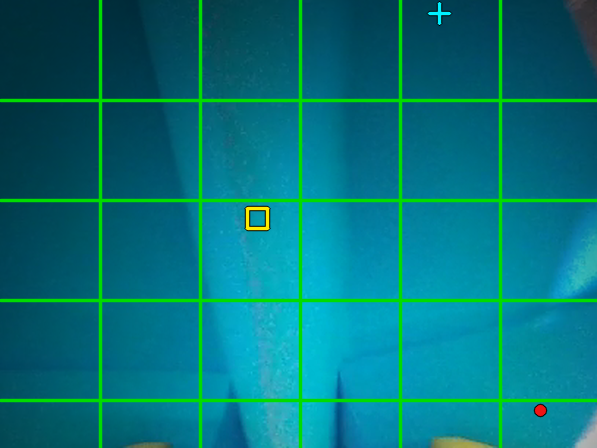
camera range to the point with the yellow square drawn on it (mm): 93
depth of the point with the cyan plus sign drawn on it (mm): 97
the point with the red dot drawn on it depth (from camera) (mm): 97
